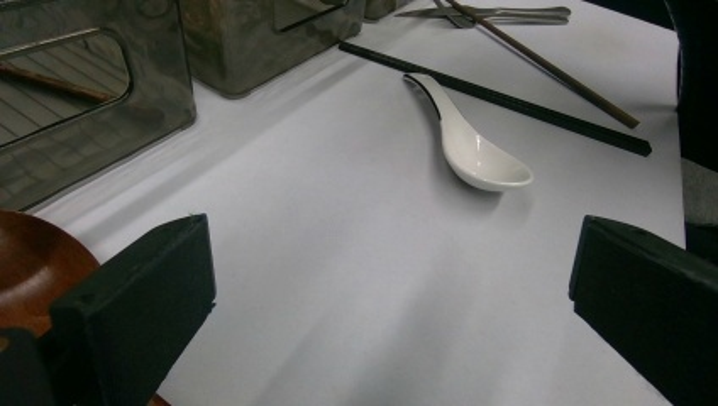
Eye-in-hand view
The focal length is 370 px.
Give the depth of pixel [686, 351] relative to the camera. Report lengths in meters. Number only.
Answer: 0.062
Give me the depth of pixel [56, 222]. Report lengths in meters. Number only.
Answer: 0.154
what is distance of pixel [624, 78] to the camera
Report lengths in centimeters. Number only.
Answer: 34.3
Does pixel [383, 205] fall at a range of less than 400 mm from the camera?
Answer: yep
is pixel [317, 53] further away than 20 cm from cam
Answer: yep
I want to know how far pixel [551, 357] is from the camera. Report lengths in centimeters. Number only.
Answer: 15.2
